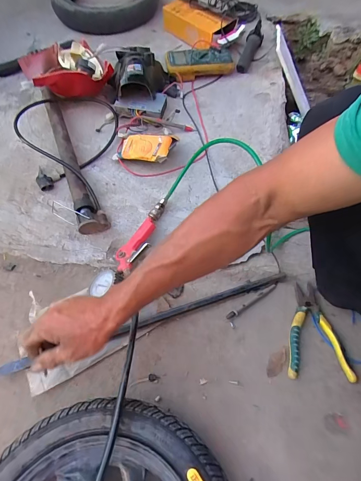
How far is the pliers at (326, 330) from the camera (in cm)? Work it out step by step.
Opposite edges: (296, 282), (296, 378)
Physical size across the line of sight: about 17.7 cm
Apparent size = 378 - 282 = 96 px
Focal length: about 300 px
Depth = focal length * physical size / apparent size = 300 * 17.7 / 96 = 55.3 cm
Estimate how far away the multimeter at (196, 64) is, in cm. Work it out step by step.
Opposite edges: (166, 67), (233, 61)
Physical size across the line of sight: about 18.6 cm
Apparent size = sqrt((233 - 166)^2 + (67 - 61)^2) = 67 px
Depth = focal length * physical size / apparent size = 300 * 18.6 / 67 = 83.3 cm
